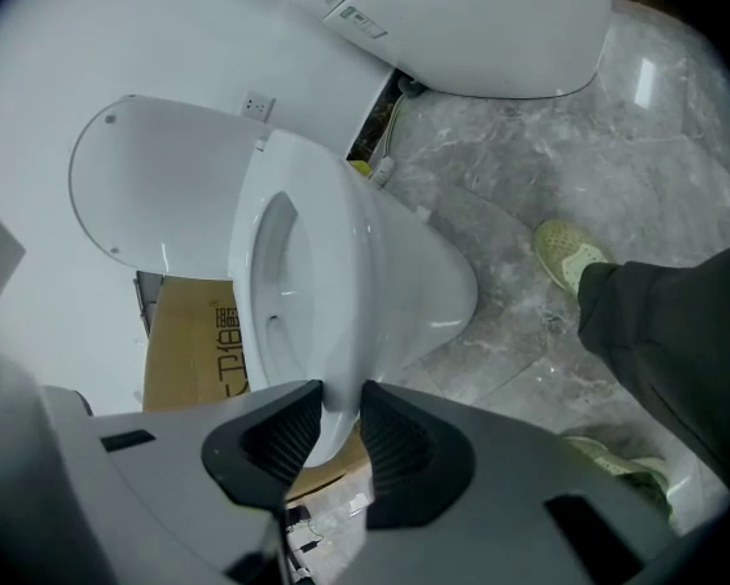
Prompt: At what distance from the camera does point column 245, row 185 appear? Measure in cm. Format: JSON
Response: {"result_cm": 28.6}

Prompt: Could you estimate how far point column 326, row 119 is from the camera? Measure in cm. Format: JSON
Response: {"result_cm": 49.5}

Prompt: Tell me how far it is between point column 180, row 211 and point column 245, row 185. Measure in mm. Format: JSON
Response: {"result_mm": 141}

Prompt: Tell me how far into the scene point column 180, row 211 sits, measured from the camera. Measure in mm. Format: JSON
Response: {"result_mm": 259}

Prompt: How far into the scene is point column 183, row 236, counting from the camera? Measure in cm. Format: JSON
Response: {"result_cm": 29.1}

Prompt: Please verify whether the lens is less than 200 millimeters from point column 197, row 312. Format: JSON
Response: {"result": false}

